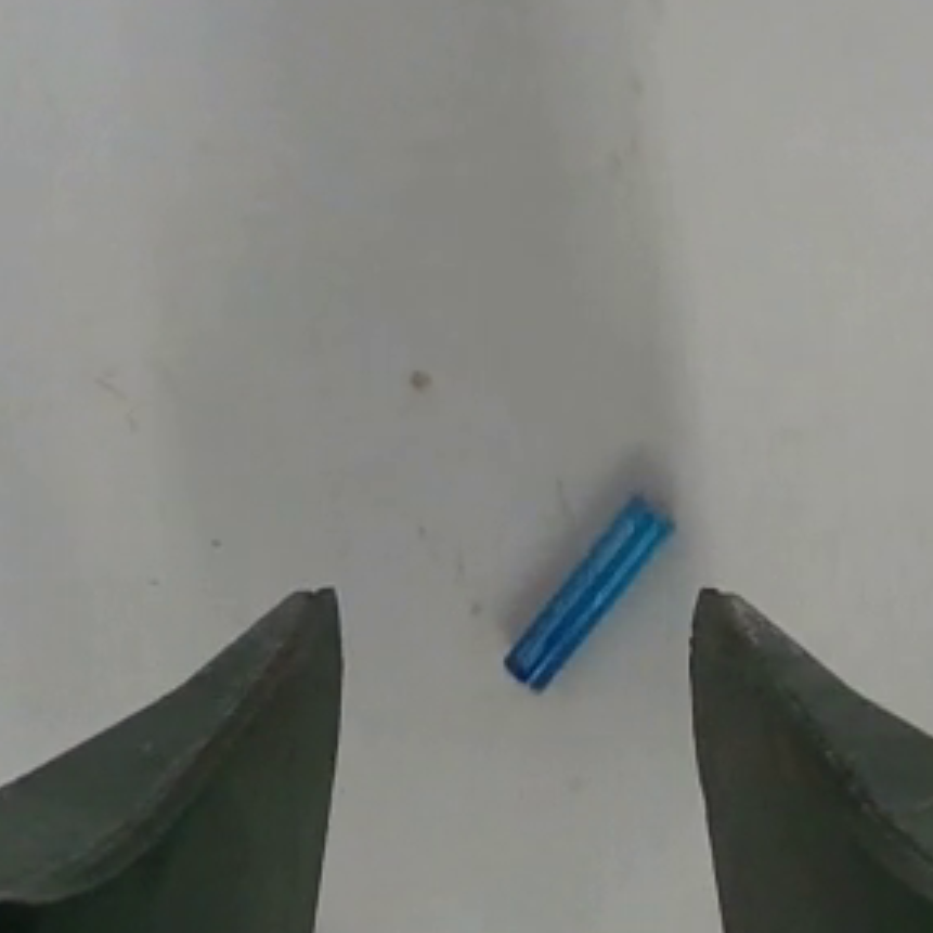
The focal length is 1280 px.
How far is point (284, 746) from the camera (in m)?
0.114
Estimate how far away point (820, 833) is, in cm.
8.7
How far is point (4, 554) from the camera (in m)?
0.285
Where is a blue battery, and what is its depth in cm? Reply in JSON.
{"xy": [599, 580], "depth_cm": 24.5}
